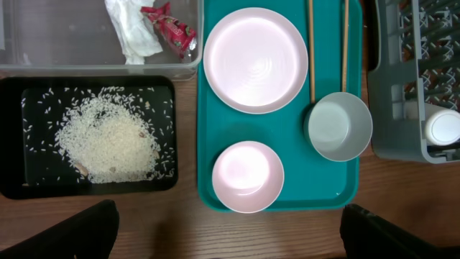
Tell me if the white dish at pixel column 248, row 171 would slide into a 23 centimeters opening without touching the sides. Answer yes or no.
Yes.
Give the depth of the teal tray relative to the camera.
About 44.8 centimeters.
